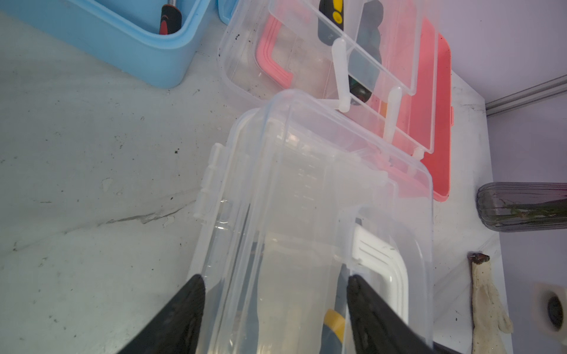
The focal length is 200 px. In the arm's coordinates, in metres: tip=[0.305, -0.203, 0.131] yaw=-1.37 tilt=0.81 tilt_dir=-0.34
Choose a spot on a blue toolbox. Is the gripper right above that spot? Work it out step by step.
Blue toolbox: at (123, 46)
Where the gripper would land: (223, 251)
Offset right in the image ≈ -0.091 m
Offset up in the image ≈ 0.146 m
Image right, in the arm's axes = (cos(yaw), sin(yaw)) = (cos(-1.37), sin(-1.37)) = (0.199, -0.980)
Image up, in the arm's axes = (-sin(yaw), cos(yaw)) = (0.980, 0.199)
Move = offset right × image right + offset up × image up = -0.091 × (0.199, -0.980) + 0.146 × (0.980, 0.199) = (0.125, 0.118) m
Goal = tip + move = (0.305, -0.203) + (0.125, 0.118) = (0.430, -0.085) m
Distance to move = √(0.125² + 0.118²) = 0.172 m
Lined up (within 0.02 m)? 0.172 ≥ 0.02, so no
